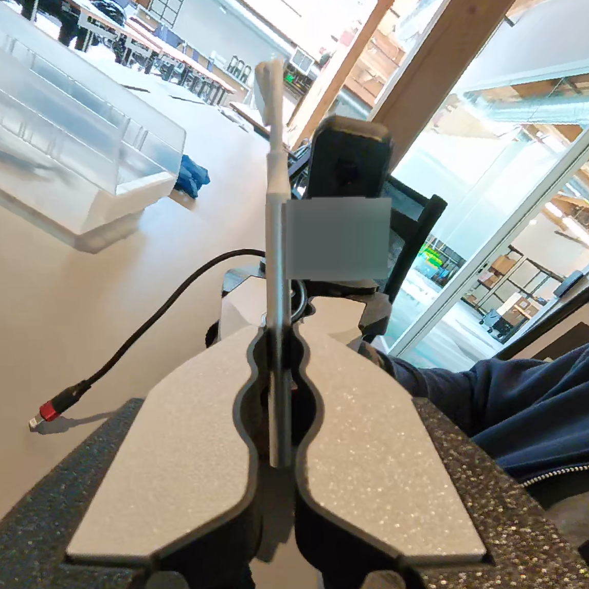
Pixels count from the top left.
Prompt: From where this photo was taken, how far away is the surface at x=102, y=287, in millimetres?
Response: 335 mm

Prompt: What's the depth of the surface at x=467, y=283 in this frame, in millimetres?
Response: 3116 mm

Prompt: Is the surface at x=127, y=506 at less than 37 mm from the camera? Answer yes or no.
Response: No

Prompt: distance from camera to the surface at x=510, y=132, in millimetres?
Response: 4272 mm

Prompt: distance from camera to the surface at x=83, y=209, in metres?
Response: 0.375 m

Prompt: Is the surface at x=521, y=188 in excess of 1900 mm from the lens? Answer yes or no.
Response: Yes

